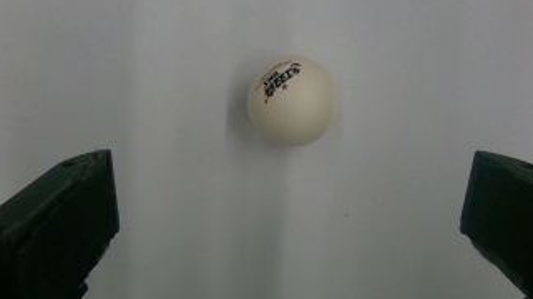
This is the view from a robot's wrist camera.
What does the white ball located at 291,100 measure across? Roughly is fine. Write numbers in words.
four centimetres
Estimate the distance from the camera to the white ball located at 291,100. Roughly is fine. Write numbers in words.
fifteen centimetres
